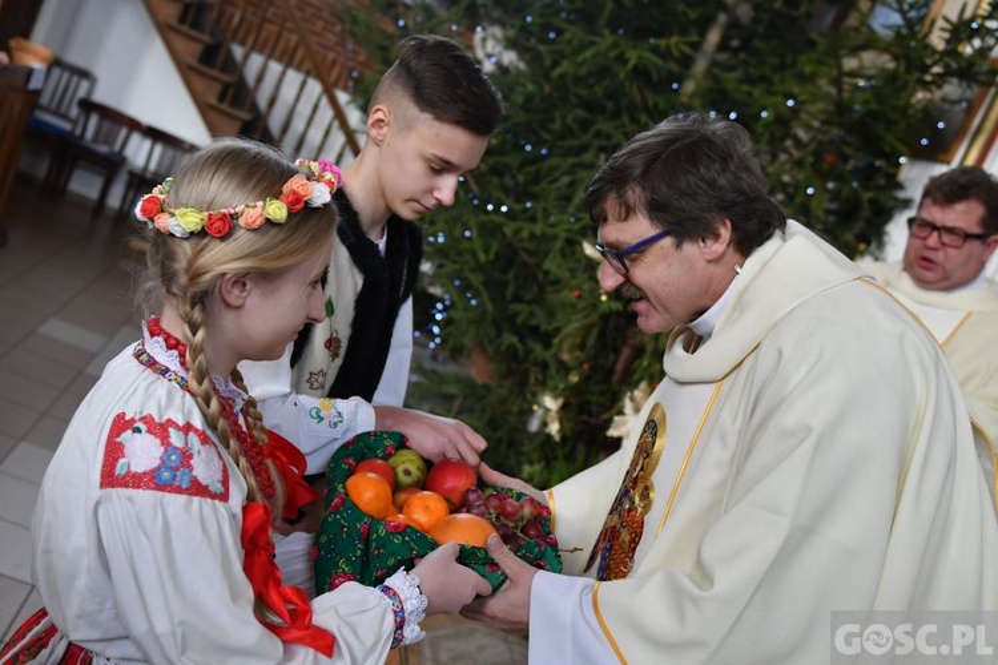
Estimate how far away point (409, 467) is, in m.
2.31
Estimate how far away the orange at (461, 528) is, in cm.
204.1
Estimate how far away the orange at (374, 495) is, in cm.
204.3
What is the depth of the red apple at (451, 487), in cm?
231.1
